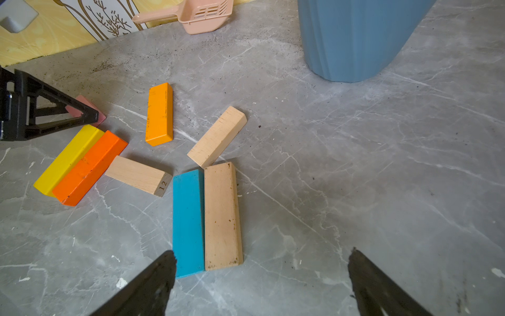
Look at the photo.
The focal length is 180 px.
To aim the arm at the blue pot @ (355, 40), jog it 3.5in right and 4.2in up.
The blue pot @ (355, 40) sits 6.4in from the camera.
